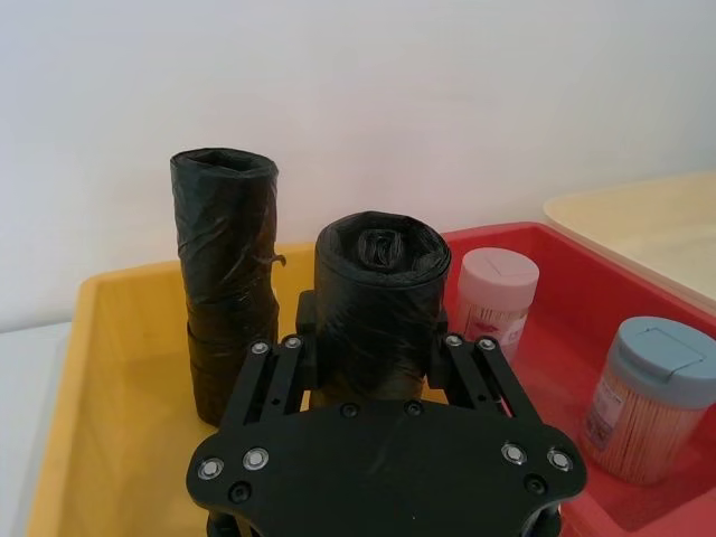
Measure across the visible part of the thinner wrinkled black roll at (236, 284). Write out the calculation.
Actual size: about 4.7 cm
Edge pixels: (185, 289), (270, 281)
Apparent size = sqrt((270 - 185)^2 + (289 - 281)^2) = 85 px
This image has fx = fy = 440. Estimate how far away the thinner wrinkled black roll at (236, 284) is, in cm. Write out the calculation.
Distance = focal length * actual size / apparent size = 440 * 4.7 / 85 = 24.3 cm
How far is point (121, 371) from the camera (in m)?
0.311
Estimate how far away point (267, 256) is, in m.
0.243
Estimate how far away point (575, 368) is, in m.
0.358
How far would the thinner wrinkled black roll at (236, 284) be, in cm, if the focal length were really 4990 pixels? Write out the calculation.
Distance = focal length * actual size / apparent size = 4990 * 4.7 / 85 = 275.9 cm
